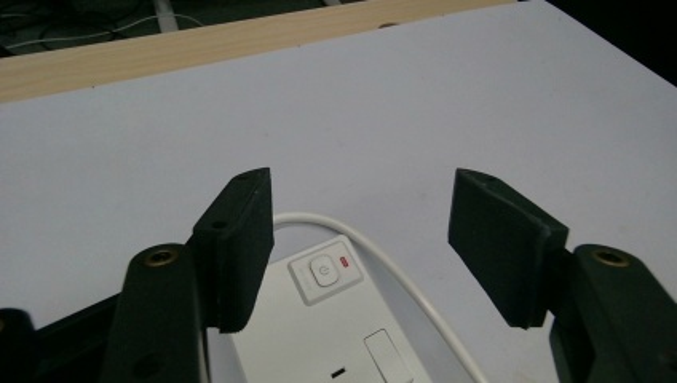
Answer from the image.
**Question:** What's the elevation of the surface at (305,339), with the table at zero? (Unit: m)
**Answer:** 0.025 m

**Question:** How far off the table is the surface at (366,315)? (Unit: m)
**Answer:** 0.025 m

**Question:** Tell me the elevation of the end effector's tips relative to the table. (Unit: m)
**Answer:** 0.127 m

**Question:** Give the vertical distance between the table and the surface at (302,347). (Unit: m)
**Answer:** 0.025 m

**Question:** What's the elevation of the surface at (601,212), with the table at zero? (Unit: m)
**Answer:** 0.000 m

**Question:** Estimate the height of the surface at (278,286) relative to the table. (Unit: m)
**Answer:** 0.025 m

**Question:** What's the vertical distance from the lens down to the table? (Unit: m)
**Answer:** 0.222 m

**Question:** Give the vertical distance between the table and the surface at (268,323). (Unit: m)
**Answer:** 0.024 m

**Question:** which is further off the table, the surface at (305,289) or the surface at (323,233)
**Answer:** the surface at (305,289)

